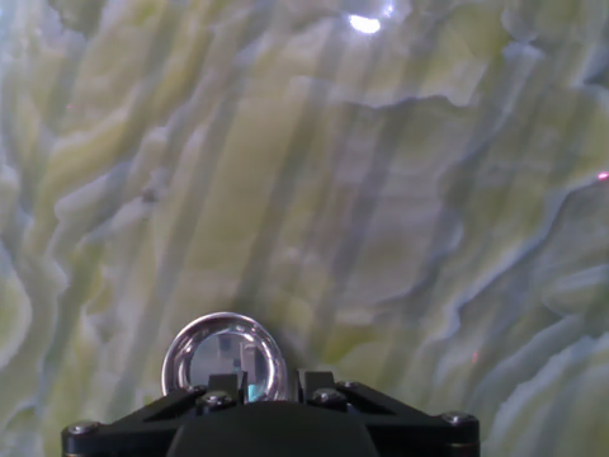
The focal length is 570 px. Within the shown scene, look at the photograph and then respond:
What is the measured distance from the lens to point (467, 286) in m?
0.279

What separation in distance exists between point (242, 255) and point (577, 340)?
16.5 centimetres

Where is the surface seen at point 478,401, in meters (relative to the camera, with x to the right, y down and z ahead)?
(0.084, 0.083, 0.280)

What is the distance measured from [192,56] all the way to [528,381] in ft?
0.739

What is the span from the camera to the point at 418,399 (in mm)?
281

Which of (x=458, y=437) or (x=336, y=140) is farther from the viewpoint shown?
(x=336, y=140)

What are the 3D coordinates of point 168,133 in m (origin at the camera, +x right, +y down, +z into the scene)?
(-0.067, -0.047, 0.279)

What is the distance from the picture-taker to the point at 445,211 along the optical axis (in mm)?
278

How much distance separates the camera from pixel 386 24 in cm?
27.6

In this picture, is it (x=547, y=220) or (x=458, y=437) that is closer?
(x=458, y=437)

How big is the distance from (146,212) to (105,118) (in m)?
0.050

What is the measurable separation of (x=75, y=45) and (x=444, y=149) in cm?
18.7

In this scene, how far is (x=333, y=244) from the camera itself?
0.917 feet

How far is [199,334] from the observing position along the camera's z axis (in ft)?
0.895

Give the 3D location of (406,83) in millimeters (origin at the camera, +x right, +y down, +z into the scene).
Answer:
(49, -70, 276)

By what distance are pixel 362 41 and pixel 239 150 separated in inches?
3.11

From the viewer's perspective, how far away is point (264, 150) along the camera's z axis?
0.279m

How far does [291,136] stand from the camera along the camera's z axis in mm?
278

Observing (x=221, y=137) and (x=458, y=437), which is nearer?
(x=458, y=437)

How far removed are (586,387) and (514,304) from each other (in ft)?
0.170

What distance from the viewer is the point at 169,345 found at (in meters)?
0.278
